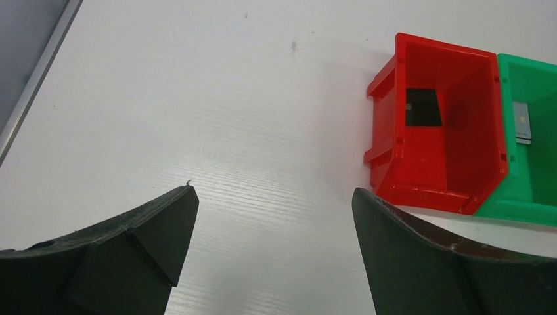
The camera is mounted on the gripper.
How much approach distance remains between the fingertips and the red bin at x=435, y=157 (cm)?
Roughly 15.0 cm

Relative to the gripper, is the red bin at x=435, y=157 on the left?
No

